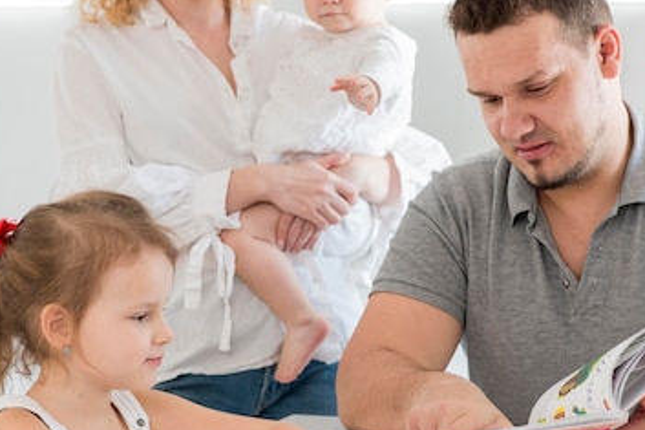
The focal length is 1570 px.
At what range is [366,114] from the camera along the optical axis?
97.3 inches

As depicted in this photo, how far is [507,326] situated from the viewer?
1979 millimetres

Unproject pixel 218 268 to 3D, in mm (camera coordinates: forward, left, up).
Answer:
(2331, 154, -78)

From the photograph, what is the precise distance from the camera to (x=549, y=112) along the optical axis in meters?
1.95

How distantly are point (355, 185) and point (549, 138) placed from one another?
0.56 metres

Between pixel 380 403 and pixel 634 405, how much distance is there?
0.39 metres

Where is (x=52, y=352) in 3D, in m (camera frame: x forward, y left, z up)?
(1.71, 0.29, -0.15)

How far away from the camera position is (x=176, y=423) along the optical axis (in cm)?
172

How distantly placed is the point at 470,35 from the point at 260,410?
0.69 meters

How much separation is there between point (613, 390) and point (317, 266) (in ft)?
3.43

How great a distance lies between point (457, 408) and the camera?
1.67 metres

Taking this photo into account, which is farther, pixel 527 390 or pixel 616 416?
pixel 527 390

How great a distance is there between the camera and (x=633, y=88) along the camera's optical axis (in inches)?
127

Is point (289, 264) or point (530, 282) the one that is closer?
point (530, 282)

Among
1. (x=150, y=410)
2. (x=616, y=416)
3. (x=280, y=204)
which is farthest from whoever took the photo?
(x=280, y=204)

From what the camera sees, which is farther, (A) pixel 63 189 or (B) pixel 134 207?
(A) pixel 63 189

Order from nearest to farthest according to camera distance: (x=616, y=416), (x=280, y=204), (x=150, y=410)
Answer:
1. (x=616, y=416)
2. (x=150, y=410)
3. (x=280, y=204)

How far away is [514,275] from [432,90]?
1432 millimetres

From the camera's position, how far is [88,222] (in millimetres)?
1708

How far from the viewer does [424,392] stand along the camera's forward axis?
176cm

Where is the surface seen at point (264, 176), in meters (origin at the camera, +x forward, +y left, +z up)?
(2.32, 0.09, 0.06)

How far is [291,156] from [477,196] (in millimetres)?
456

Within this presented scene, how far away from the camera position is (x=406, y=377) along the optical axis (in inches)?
72.5
